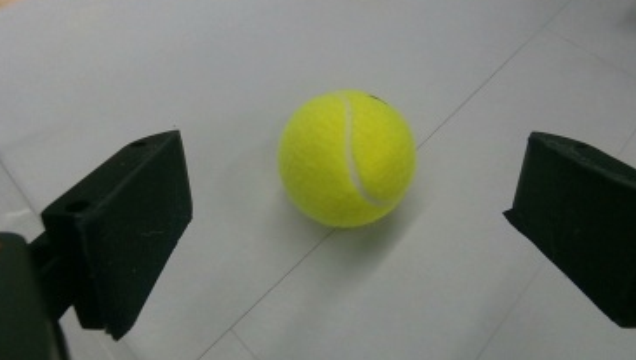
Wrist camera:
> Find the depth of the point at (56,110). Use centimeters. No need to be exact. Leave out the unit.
24
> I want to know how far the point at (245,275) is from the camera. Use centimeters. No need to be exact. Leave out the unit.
19
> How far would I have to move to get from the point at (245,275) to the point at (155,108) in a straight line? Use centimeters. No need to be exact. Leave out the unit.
12
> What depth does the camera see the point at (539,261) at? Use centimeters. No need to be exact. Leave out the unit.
19
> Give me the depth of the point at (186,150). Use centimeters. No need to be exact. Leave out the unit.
22
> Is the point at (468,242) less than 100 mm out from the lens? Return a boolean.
false
